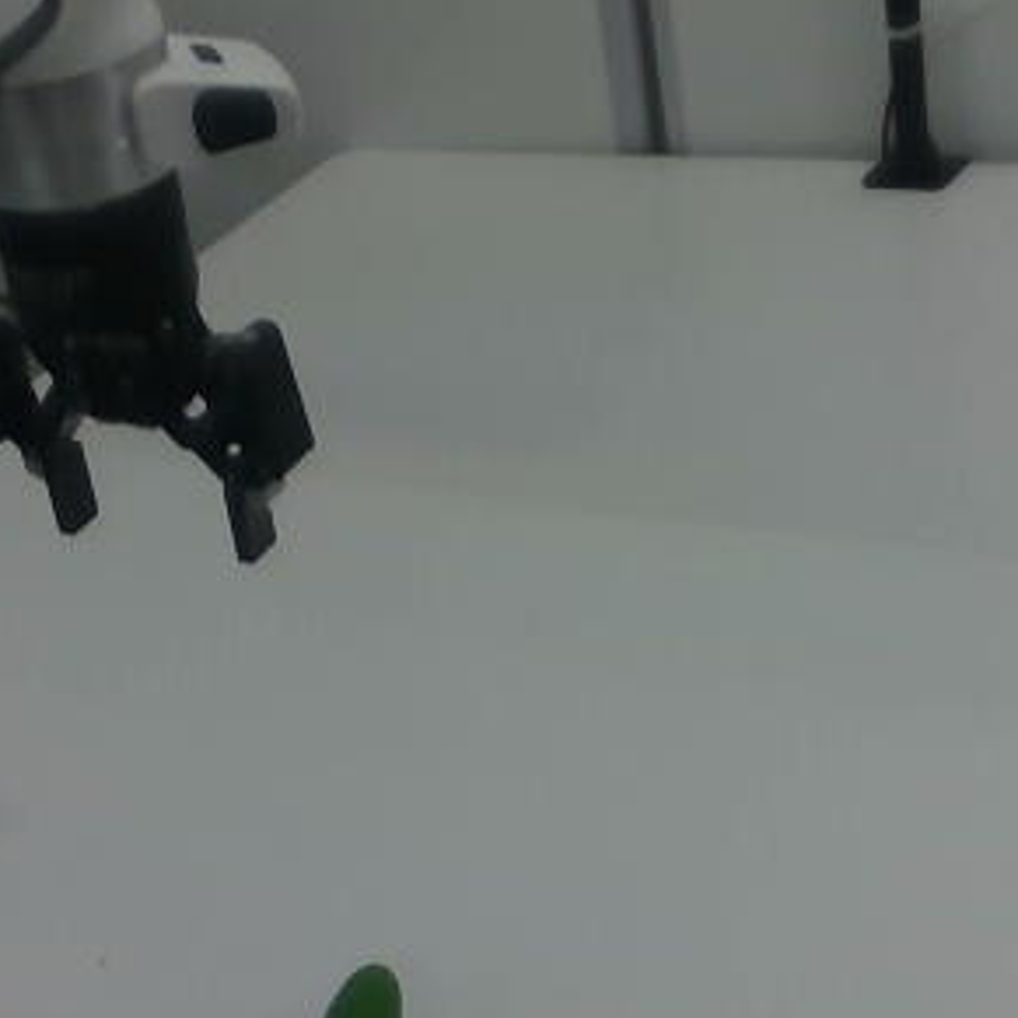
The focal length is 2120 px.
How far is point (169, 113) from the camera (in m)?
0.786
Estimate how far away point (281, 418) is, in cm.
85.7
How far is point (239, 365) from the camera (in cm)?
82.4
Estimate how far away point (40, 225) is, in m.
0.803
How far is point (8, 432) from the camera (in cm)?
90.6
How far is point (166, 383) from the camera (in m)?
0.848
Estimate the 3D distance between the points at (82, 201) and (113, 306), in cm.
4.2
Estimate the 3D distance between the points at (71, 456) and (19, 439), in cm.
2.3
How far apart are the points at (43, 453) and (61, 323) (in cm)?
9.5
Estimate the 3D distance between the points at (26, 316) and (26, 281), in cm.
1.7
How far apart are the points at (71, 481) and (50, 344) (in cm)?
7.6
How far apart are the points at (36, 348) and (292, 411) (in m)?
0.111
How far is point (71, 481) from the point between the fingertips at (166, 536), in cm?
4.9
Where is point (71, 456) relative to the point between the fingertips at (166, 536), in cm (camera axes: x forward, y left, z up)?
0.4, 4.1, 3.5
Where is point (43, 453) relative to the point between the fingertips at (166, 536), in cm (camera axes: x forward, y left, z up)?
-1.3, 5.0, 3.5
